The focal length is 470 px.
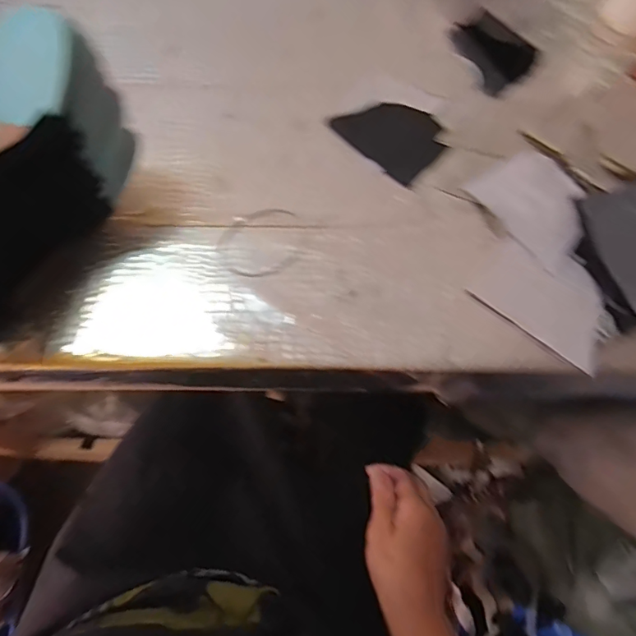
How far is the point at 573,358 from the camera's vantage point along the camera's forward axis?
0.393m

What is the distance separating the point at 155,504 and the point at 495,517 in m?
0.810

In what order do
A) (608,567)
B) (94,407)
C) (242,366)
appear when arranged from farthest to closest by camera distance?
(94,407) → (608,567) → (242,366)

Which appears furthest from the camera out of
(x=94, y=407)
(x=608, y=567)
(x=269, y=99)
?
(x=94, y=407)

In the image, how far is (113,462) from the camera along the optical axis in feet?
1.674

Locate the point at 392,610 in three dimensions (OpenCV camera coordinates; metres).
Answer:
(0.059, 0.233, 0.373)

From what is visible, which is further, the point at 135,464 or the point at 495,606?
the point at 495,606

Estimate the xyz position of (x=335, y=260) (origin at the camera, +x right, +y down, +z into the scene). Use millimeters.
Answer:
(17, -53, 438)

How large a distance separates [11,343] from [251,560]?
0.297m

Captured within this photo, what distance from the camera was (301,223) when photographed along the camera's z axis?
17.92 inches

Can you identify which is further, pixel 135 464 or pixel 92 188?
pixel 135 464

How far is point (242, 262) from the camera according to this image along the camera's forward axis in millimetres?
437

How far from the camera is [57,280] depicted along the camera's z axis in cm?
44.0

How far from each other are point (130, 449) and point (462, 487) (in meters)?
0.798

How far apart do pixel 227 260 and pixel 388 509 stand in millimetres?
269

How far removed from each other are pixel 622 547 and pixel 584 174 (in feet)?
2.224

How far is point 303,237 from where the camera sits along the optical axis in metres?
0.447

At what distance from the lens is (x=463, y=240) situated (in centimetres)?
44.2

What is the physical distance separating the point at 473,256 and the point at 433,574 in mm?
277

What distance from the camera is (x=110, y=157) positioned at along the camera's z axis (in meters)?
0.416

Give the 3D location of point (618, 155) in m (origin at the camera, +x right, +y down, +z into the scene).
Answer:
(0.281, -0.152, 0.439)

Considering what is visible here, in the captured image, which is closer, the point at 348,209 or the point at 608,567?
the point at 348,209

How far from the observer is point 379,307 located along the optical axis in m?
0.417
